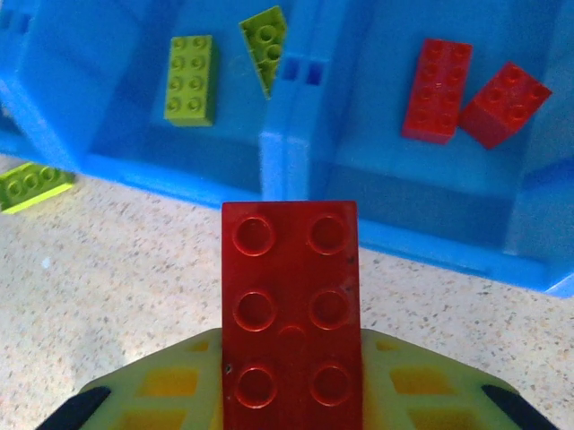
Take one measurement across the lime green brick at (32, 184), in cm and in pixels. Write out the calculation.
Actual size ≈ 3.4 cm
Opposite edges: (24, 164), (40, 201)
Size in the image = √((40 − 24)² + (201 − 164)²) = 40 px
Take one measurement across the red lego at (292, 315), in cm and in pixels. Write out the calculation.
Actual size ≈ 2.9 cm
Opposite edges: (222, 315), (359, 315)
Size in the image = 359 − 222 = 137 px
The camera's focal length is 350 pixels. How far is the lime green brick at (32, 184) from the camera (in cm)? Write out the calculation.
Distance = focal length × actual size / size in the image = 350 × 3.4 / 40 = 29.8 cm
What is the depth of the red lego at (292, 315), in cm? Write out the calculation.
Distance = focal length × actual size / size in the image = 350 × 2.9 / 137 = 7.4 cm
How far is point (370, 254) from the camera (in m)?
0.249
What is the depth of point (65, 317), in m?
0.283
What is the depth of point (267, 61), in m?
0.245
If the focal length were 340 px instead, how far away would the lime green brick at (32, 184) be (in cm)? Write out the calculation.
Distance = focal length × actual size / size in the image = 340 × 3.4 / 40 = 28.9 cm
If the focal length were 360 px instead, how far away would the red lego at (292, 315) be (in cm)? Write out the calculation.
Distance = focal length × actual size / size in the image = 360 × 2.9 / 137 = 7.6 cm
